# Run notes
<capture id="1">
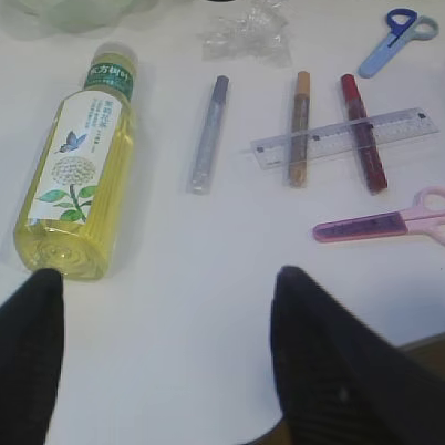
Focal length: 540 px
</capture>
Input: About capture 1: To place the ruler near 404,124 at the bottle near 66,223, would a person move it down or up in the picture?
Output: down
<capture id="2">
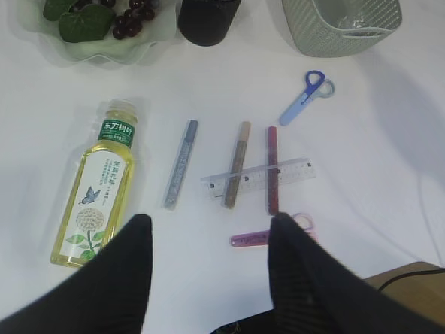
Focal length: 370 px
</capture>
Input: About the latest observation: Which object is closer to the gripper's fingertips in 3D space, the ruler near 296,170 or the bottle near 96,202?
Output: the bottle
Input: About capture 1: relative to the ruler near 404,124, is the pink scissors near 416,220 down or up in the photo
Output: down
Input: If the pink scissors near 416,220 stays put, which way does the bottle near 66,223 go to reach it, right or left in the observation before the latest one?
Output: right
